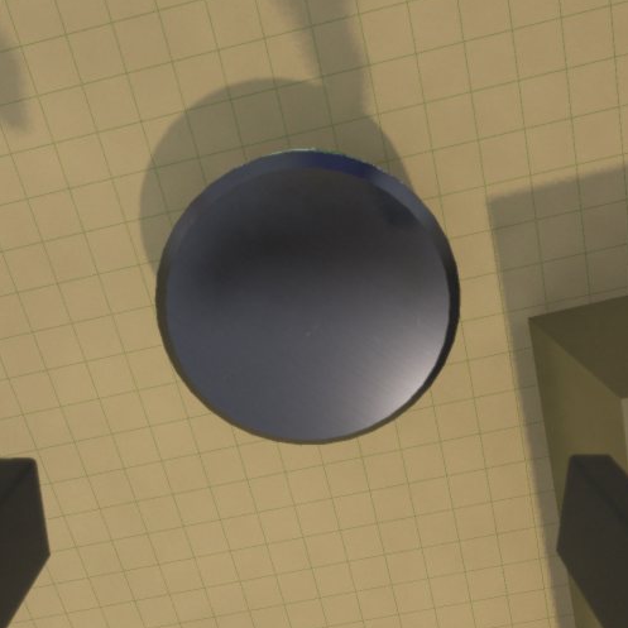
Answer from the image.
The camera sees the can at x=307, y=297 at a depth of 6.2 inches.
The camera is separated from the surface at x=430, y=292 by 6.2 inches.
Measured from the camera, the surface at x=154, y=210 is 7.3 inches away.
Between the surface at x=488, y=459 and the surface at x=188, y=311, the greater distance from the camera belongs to the surface at x=488, y=459.
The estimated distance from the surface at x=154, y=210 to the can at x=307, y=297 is 2.5 inches.
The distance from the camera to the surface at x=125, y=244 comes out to 7.5 inches.
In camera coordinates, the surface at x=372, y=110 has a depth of 7.0 inches.
